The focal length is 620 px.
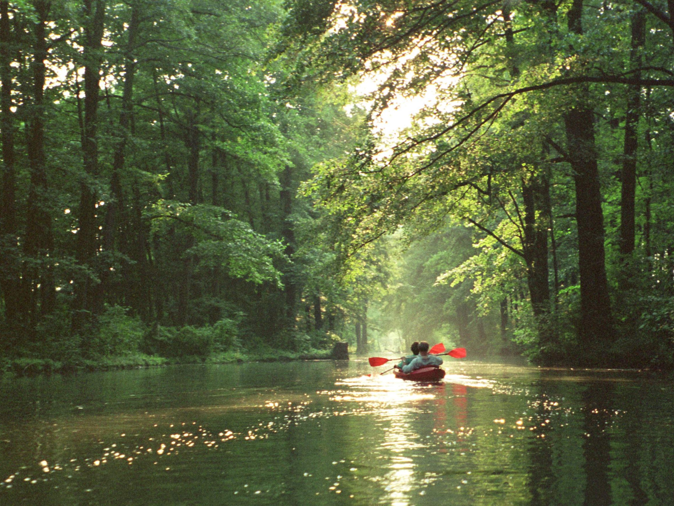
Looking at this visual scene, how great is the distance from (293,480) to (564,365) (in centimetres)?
1423

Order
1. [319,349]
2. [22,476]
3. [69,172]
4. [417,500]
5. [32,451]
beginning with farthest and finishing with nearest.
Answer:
[319,349] → [69,172] → [32,451] → [22,476] → [417,500]

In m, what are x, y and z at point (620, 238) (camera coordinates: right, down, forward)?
(7.85, -0.40, 17.34)

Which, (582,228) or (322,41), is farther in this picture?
(582,228)

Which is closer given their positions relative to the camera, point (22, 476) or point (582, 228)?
point (22, 476)

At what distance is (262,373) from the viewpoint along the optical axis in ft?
56.2

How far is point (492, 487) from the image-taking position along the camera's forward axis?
369 centimetres

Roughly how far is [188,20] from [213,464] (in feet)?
63.5

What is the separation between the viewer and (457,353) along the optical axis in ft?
53.6

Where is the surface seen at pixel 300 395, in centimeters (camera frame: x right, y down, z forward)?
(-59, 230, 1002)

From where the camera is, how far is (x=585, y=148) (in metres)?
15.7

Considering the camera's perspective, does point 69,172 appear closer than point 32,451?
No

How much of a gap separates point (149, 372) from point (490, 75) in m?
13.0

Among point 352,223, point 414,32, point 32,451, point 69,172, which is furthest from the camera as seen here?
point 69,172

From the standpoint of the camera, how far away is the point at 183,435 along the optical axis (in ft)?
19.1

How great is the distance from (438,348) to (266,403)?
319 inches

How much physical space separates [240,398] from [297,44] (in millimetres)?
6554

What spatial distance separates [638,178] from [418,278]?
33.3 m

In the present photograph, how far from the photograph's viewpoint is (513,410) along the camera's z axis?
7340mm

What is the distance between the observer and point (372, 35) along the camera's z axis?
10.9m

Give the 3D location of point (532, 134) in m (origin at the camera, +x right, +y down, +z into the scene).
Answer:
(4.31, -2.61, 13.81)

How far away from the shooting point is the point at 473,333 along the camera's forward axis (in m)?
52.3

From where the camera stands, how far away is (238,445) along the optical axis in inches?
210
